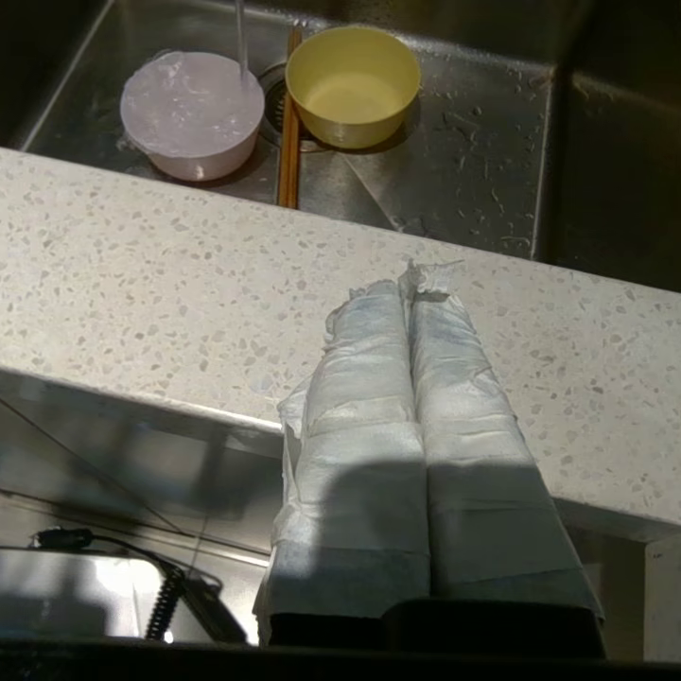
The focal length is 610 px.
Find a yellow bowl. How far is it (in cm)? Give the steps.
Location: (351, 67)
Edge pixels: (291, 55), (404, 113)
Apparent size = sqrt((404 - 291)**2 + (113 - 55)**2) = 127 px
Real size ~ 12.0 cm
Distance from the camera = focal length * real size / apparent size = 610 * 12.0 / 127 = 57.6 cm
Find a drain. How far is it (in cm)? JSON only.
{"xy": [275, 114], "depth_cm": 59.5}
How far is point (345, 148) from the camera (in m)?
0.58
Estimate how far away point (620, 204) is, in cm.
40.0
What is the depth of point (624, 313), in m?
0.25
